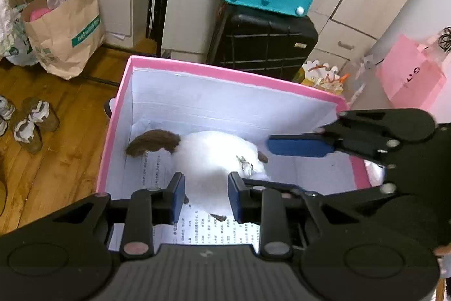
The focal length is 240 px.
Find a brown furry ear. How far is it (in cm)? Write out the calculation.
Position in the image: (152, 140)
Edge pixels: (151, 130), (153, 151)
Size in pixels = √((153 − 151)² + (151 − 130)²) = 21 px
Real size ≈ 1.9 cm
Depth = focal length × real size / size in pixels = 240 × 1.9 / 21 = 21.7 cm
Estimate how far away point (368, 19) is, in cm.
85.8
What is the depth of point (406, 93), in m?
0.701
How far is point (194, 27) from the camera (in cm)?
98.6
